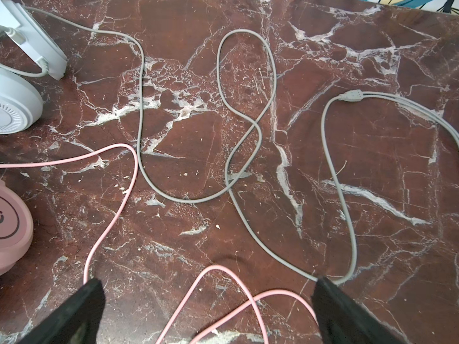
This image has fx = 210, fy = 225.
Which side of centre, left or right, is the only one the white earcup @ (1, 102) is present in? left
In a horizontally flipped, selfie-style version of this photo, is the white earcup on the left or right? right
